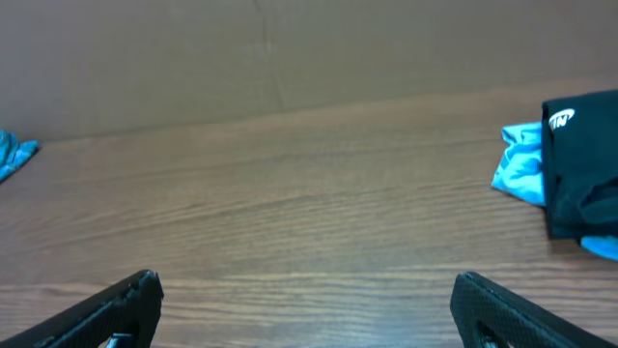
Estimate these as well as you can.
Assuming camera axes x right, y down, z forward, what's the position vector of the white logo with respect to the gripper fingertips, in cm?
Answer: (27.3, -9.2, 24.0)
